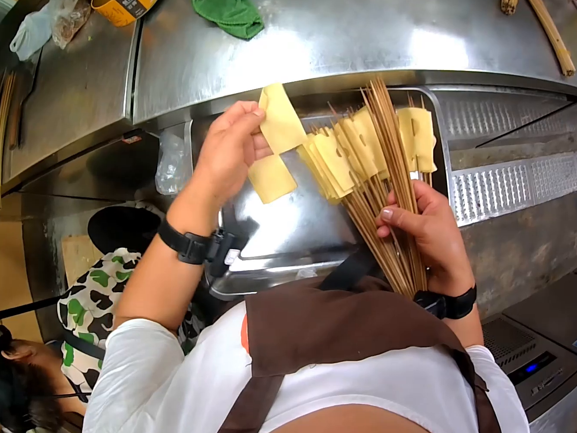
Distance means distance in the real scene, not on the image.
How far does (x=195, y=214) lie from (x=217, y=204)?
0.027 meters

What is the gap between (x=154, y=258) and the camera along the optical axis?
272 millimetres

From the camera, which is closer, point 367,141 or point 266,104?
point 266,104

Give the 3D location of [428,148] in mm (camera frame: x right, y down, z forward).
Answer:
(195, -92, 323)

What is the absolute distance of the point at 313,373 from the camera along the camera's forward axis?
0.170m

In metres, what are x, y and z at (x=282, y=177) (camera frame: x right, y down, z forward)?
(-0.009, -0.058, 0.390)

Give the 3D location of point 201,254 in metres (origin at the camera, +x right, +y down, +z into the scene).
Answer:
(-0.100, 0.044, 0.293)

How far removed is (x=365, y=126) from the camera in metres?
0.342

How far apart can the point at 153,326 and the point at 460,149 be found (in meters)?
1.314

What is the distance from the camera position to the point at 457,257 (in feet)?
0.847

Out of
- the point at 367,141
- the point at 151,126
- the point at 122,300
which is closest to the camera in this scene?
the point at 122,300

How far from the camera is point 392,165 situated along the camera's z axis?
285 millimetres

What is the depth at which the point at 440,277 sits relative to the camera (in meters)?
0.281

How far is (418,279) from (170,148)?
0.431 metres

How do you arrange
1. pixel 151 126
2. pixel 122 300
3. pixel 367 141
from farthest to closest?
1. pixel 151 126
2. pixel 367 141
3. pixel 122 300

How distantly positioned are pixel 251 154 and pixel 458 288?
30.6cm

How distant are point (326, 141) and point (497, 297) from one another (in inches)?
52.55

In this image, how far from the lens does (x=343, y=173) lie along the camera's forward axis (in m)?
0.332

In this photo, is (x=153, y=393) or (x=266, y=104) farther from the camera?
(x=266, y=104)

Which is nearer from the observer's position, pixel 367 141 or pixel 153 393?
pixel 153 393

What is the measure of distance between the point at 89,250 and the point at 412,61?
1129mm

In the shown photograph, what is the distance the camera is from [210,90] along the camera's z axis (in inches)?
11.94

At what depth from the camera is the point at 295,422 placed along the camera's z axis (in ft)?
0.452
